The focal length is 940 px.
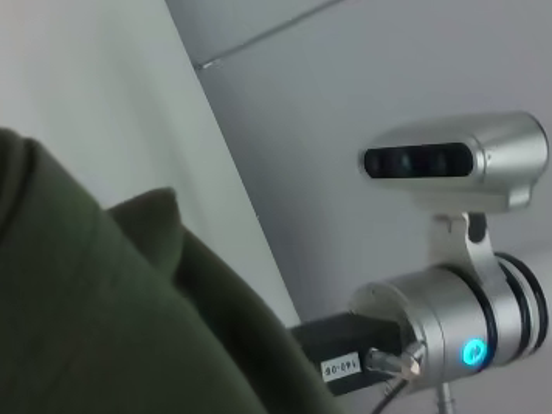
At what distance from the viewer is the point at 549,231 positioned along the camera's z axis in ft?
2.528

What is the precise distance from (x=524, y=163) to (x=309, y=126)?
34.0 centimetres

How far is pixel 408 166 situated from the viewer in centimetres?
51.7

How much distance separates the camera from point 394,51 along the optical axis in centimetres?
77.4

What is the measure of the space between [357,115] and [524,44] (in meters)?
0.140

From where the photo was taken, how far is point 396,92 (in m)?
0.781

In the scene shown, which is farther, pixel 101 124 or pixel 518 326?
pixel 101 124

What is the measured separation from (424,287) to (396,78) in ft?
1.026

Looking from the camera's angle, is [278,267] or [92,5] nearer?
[92,5]

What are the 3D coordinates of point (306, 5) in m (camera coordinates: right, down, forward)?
(0.025, -0.168, 0.787)

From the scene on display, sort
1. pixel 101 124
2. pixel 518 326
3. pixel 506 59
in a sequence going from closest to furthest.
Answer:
pixel 518 326, pixel 101 124, pixel 506 59

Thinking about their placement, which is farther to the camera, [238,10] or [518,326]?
[238,10]

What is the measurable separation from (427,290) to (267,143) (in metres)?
0.344

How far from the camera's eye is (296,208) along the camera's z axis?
0.826 meters

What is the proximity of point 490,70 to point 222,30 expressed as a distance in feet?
0.735

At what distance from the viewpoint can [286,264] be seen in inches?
32.80

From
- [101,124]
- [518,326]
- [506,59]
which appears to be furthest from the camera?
[506,59]

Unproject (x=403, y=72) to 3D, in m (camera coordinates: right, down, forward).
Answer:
(0.103, -0.109, 0.776)

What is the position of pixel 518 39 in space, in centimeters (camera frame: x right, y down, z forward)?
(18.5, -12.9, 74.5)

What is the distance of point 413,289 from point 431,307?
0.049ft

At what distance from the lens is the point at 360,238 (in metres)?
0.815

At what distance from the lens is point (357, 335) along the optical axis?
479mm

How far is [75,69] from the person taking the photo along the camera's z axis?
23.92 inches
